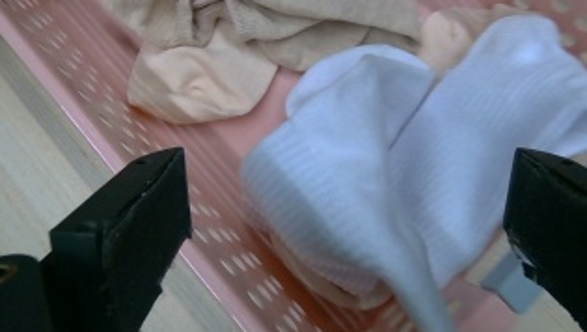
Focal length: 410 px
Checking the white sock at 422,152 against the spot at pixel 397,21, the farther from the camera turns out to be the spot at pixel 397,21.
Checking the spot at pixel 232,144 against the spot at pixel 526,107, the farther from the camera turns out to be the spot at pixel 232,144.
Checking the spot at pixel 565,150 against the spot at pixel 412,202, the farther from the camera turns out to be the spot at pixel 412,202.
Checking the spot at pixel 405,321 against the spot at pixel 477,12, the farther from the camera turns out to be the spot at pixel 477,12.
